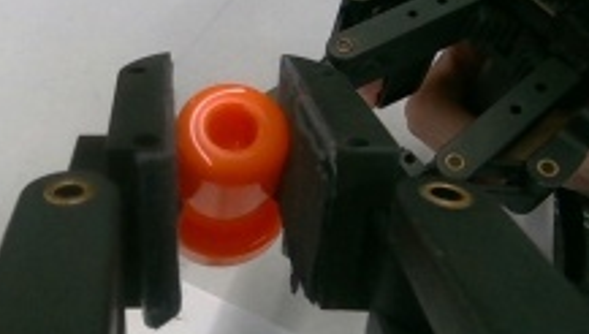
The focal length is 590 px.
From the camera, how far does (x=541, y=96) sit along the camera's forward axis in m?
0.171

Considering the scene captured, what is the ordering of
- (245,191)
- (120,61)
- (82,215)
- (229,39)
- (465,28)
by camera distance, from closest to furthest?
(82,215), (245,191), (465,28), (120,61), (229,39)

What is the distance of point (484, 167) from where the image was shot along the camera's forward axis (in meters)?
0.163

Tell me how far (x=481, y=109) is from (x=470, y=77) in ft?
0.042

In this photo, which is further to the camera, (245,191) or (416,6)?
(416,6)

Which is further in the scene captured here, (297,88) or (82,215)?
(297,88)

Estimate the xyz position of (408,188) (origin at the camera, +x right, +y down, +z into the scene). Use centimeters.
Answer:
(1.4, 0.3, 8.1)

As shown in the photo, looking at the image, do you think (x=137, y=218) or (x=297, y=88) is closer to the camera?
(x=137, y=218)

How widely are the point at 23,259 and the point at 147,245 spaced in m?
0.023

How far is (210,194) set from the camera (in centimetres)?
9.9

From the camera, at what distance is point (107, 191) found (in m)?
0.072

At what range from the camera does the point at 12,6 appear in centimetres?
27.8

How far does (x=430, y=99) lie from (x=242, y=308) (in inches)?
4.10

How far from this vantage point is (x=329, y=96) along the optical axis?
0.320 feet

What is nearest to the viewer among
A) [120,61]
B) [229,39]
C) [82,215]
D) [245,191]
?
[82,215]

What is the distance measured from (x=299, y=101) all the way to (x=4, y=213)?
154 millimetres

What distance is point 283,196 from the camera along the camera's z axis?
104mm

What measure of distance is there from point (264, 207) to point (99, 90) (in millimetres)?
184

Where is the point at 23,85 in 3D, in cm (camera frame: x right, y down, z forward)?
(-12.1, -3.7, 24.8)

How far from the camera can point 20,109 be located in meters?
0.238

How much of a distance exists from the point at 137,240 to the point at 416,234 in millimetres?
37

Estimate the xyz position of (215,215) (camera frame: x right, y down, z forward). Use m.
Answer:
(-0.014, 0.009, 0.103)

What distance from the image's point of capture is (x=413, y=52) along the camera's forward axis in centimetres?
19.1
